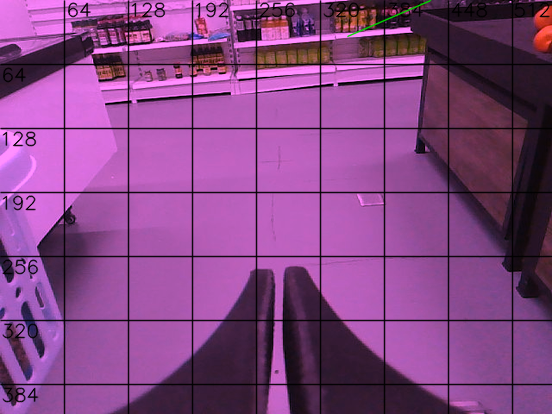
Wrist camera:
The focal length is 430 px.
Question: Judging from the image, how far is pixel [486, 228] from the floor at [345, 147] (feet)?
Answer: 3.5 ft

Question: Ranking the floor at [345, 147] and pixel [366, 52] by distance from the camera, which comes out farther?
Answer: pixel [366, 52]

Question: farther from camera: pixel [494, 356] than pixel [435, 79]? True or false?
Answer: false

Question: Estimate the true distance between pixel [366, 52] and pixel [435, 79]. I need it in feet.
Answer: 6.9 ft

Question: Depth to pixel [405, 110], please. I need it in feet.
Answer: 10.3 ft

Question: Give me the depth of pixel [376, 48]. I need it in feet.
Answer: 13.0 ft

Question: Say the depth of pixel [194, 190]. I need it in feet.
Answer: 7.5 ft

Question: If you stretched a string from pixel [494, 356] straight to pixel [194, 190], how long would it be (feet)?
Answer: 5.2 ft

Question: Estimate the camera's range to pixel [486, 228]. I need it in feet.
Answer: 5.8 ft

